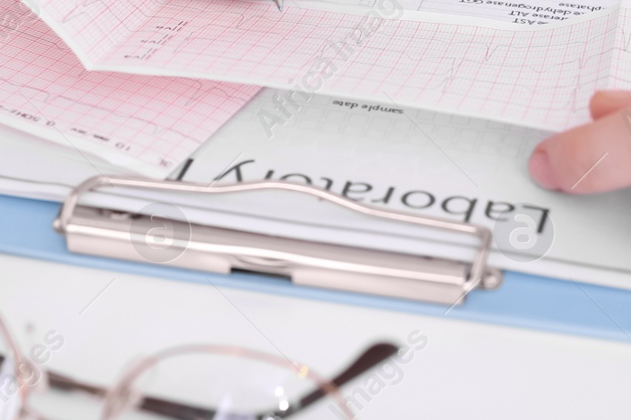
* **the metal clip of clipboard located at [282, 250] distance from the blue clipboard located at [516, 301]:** 0.05 meters
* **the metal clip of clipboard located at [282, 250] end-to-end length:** 0.10 meters
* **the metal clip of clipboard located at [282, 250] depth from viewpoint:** 0.34 meters
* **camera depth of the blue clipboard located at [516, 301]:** 0.33 meters
